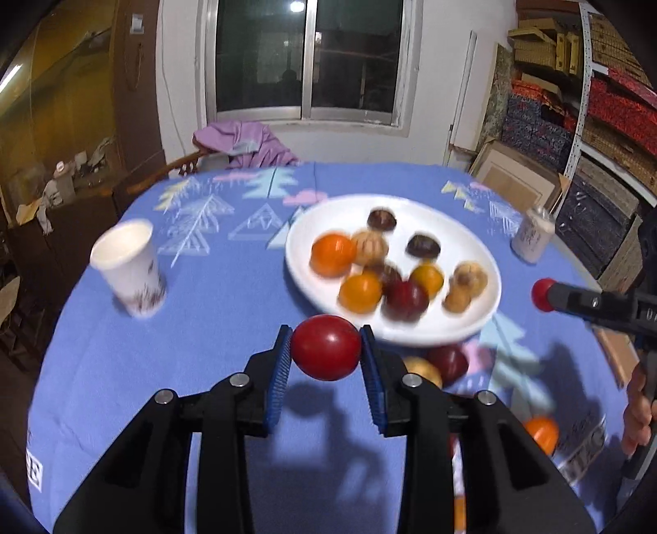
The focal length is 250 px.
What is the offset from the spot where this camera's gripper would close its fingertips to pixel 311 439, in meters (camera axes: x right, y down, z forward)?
(-0.009, 0.089, 0.024)

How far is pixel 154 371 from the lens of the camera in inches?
6.95

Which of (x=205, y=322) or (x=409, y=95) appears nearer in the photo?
(x=205, y=322)

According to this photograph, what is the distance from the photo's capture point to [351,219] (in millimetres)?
354

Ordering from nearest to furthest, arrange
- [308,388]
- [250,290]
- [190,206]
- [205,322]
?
[308,388] → [205,322] → [250,290] → [190,206]

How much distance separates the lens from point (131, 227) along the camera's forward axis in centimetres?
20.7

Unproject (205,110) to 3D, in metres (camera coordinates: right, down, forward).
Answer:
(-0.655, -0.882, 1.075)

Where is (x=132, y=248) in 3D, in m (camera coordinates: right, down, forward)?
(-0.206, -0.024, 0.213)

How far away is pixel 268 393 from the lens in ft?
0.241

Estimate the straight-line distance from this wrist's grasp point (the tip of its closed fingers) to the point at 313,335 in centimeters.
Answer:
2.7

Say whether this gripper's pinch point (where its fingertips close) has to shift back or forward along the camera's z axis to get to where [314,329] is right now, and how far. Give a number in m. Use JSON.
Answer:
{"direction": "back", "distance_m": 0.024}

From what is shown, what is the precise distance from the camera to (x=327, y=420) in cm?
16.7

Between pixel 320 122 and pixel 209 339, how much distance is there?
132.1 centimetres

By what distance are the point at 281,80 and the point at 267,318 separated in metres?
1.398

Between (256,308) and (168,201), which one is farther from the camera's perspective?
(168,201)

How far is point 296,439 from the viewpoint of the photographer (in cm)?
15.4

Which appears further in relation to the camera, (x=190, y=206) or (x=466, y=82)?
(x=466, y=82)

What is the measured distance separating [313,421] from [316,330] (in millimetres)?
106

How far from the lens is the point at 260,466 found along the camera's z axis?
134mm

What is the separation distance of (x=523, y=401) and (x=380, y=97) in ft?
5.100

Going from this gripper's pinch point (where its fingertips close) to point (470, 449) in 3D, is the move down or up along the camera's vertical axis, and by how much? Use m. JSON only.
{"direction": "down", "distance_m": 0.019}

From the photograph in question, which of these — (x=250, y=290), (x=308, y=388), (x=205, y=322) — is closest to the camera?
(x=308, y=388)

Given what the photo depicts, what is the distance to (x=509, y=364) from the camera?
0.654 ft

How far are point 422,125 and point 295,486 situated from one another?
5.254ft

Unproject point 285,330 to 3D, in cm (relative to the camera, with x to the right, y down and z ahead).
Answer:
(-1.8, 2.8, 11.5)

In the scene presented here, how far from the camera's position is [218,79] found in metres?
1.012

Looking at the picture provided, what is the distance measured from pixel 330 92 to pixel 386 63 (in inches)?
15.29
